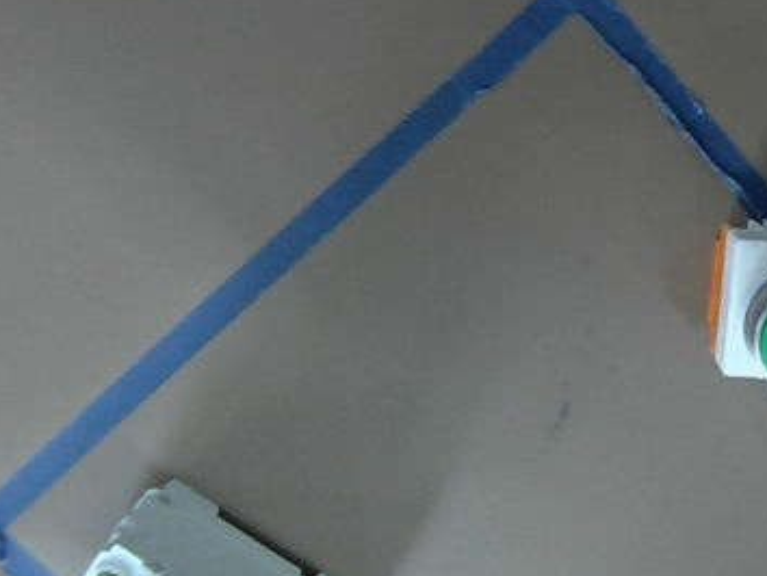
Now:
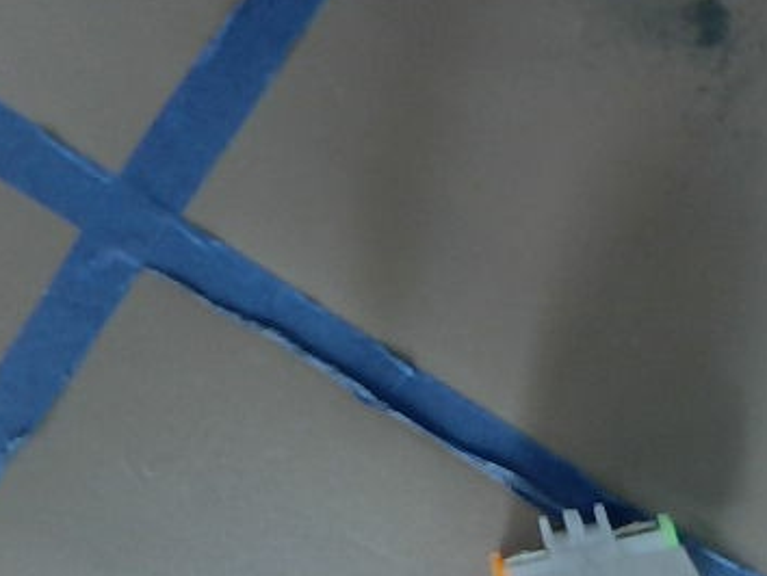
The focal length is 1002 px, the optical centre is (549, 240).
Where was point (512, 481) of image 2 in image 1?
[739, 193]
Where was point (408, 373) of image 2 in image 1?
[700, 112]
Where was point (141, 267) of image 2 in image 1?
[575, 11]
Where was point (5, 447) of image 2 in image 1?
[474, 93]
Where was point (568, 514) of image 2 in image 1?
[766, 221]
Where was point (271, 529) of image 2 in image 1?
[600, 181]
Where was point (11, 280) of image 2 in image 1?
[506, 0]
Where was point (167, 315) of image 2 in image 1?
[580, 42]
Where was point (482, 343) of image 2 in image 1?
[746, 105]
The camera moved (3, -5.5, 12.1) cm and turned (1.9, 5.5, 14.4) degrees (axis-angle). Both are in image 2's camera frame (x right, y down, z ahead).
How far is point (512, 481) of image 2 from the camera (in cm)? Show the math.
In image 1: (739, 193)
Lens distortion: small
With the camera's turn undone = (739, 193) rotated by (-1.9, -5.5, -14.4) degrees = (628, 193)
Shift in y = 193 - 481 = -288 px
Pixels from centre = 193 - 240 = -47 px
Depth = (focal length × move down - pixels from centre × move ahead) / shift = (1002 × (-5.5) - (-47) × 12.1) / (-288) = (-5511 - (-568.7)) / (-288) = -4942.3 / (-288) = 17.2 cm
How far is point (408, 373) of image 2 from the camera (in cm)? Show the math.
In image 1: (700, 112)
Lens distortion: small
With the camera's turn undone = (700, 112) rotated by (-1.9, -5.5, -14.4) degrees = (571, 125)
Shift in y = 125 - 373 = -248 px
Pixels from centre = 125 - 240 = -115 px
Depth = (focal length × move down - pixels from centre × move ahead) / shift = (1002 × (-5.5) - (-115) × 12.1) / (-248) = (-5511 - (-1391.5)) / (-248) = -4119.5 / (-248) = 16.6 cm
